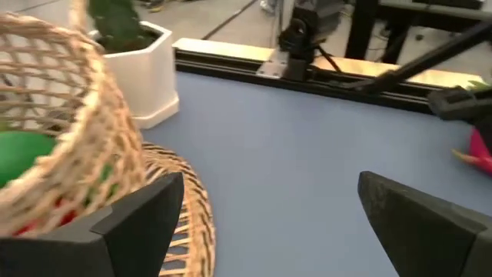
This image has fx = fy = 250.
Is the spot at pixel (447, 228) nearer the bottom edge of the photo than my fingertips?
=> yes
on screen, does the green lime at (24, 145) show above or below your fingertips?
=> above
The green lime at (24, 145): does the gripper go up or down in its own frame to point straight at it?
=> down
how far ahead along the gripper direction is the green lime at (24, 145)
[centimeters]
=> approximately 12.3cm
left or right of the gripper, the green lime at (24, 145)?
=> left
